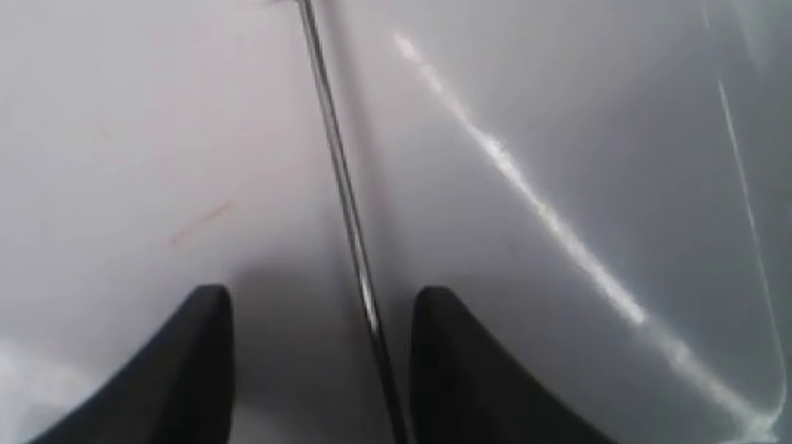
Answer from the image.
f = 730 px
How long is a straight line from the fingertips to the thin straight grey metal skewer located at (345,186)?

27mm

